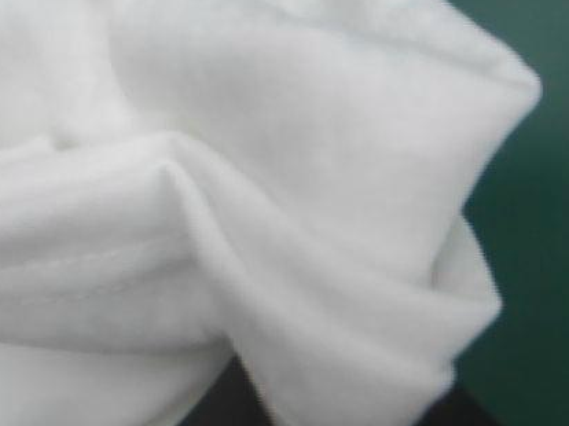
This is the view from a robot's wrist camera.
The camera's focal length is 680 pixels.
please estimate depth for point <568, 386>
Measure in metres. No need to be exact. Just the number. 0.16
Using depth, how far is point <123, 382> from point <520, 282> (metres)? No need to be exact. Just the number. 0.09
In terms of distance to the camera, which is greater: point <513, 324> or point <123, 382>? point <513, 324>
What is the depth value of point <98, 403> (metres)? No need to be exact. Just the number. 0.12
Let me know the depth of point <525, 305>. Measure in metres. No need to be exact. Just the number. 0.15
